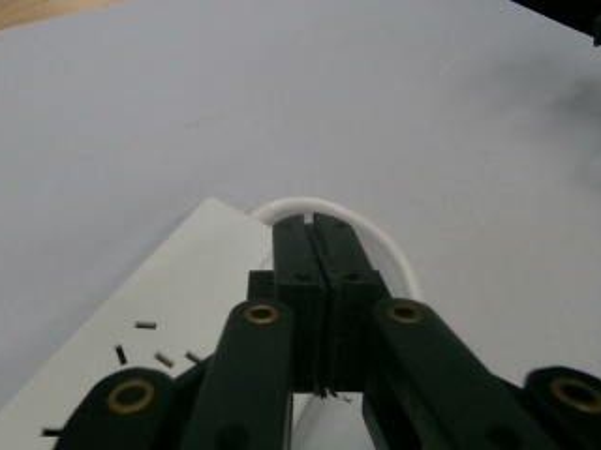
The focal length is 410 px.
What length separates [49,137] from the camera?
0.234 metres

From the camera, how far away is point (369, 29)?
0.384 metres

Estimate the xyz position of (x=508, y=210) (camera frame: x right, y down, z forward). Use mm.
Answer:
(127, -9, 262)

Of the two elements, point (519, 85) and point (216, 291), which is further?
point (519, 85)

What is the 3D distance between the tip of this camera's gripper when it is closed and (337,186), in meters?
0.141

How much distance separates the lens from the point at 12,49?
0.921 ft

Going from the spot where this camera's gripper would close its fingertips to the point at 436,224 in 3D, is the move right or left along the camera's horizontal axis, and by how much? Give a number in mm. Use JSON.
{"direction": "right", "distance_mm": 78}

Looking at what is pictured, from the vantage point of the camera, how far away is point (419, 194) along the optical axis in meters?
0.258

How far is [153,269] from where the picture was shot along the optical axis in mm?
167

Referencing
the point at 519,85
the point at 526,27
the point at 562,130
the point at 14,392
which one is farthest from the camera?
the point at 526,27

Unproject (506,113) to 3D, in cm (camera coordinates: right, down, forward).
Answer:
(16.0, -8.7, 33.1)

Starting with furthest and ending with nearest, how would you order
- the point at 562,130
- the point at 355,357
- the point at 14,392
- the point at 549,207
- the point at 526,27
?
the point at 526,27 → the point at 562,130 → the point at 549,207 → the point at 14,392 → the point at 355,357

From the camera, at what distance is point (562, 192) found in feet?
0.925

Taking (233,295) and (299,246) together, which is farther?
(233,295)

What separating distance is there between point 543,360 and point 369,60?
25.6 cm

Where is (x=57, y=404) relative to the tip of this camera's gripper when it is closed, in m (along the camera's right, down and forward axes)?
(-0.081, 0.052, 0.015)

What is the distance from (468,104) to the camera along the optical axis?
1.083 ft

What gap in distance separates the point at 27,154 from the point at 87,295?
10.5 cm

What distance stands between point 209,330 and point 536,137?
28.4 centimetres

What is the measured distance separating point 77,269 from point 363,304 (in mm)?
158

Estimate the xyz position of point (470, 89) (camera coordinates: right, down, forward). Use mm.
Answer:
(138, -112, 345)

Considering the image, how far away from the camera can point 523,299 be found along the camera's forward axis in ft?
0.727

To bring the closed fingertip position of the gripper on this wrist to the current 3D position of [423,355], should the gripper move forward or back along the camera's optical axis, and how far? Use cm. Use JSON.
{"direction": "back", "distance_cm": 5.1}

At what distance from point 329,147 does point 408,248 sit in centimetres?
8.6

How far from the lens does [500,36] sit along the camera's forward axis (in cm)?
41.6

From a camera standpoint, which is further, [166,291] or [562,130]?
[562,130]

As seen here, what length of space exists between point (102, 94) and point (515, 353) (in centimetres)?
28.8
